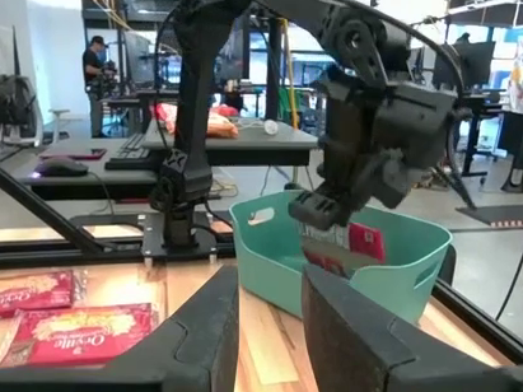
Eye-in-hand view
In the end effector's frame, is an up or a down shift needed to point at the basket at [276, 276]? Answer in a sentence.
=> For pointing at the basket at [276, 276], the required vertical shift in the gripper's own frame is down.
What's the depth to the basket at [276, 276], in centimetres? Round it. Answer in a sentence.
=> Measured from the camera, the basket is 54 centimetres away.
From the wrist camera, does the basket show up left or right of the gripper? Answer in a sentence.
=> Measured against the claw, the basket lies right.
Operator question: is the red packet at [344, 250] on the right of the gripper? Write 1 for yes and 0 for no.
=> 1
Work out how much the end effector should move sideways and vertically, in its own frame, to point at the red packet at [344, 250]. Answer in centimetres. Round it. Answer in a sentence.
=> Aligning the claw with the red packet at [344, 250] in gripper coordinates takes 13 centimetres right and 18 centimetres down.
